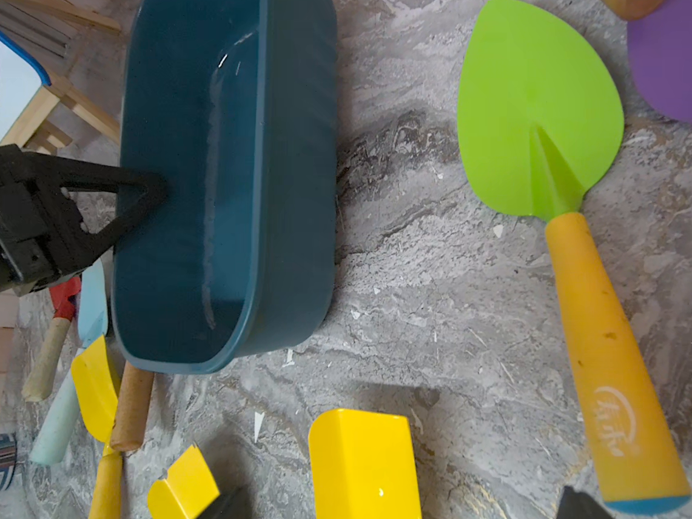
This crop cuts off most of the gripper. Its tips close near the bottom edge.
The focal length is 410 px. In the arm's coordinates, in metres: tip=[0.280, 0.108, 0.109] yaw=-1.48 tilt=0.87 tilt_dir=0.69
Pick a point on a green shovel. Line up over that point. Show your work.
Green shovel: pixel (540, 112)
Going straight down, the gripper lands at: (536, 451)
Offset right in the picture ≈ 0.012 m
Offset up in the picture ≈ 0.144 m
Picture right, in the arm's axes = (cos(yaw), sin(yaw)) = (cos(-1.48), sin(-1.48)) = (0.091, -0.996)
Picture up, in the arm's axes = (-sin(yaw), cos(yaw)) = (0.996, 0.091)
Move = offset right * picture right + offset up * picture up = 0.012 * (0.091, -0.996) + 0.144 * (0.996, 0.091) = (0.145, 0.001) m
Target = tip + move = (0.280, 0.108) + (0.145, 0.001) = (0.425, 0.109) m
Distance to move = sqrt(0.145^2 + 0.001^2) = 0.145 m
Lined up before moving (within 0.02 m)? 0.145 >= 0.02, so no
